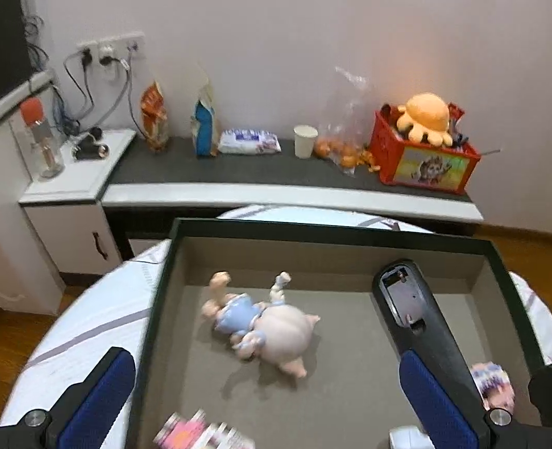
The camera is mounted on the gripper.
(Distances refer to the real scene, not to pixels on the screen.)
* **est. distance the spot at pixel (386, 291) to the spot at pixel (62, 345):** 26.9 cm
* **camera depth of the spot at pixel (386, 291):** 24.6 cm
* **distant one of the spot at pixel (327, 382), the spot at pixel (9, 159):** the spot at pixel (9, 159)
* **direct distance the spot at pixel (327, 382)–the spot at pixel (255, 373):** 5.1 cm
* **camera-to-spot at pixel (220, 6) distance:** 78.1 cm
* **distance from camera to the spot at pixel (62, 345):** 20.1 cm
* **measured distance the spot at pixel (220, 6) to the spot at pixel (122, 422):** 100.0 cm
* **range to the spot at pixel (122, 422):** 16.6 cm
